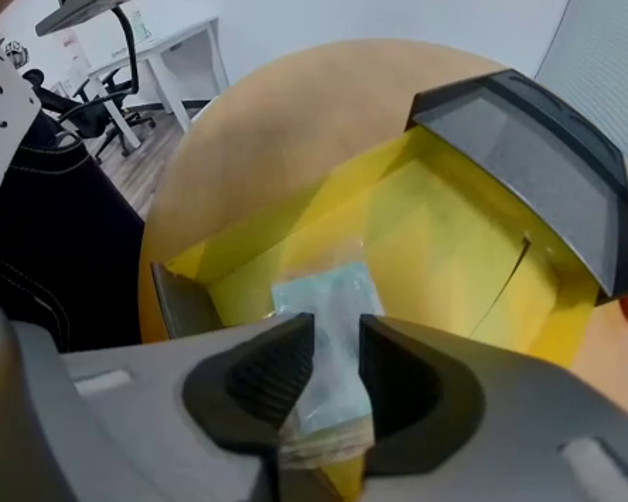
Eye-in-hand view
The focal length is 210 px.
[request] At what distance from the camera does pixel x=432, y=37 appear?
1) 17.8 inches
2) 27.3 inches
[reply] 2)
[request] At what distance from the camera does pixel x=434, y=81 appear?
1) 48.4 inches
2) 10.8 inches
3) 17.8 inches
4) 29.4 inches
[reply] 2)
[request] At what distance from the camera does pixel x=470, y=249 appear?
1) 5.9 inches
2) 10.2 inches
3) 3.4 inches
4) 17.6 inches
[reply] 1)
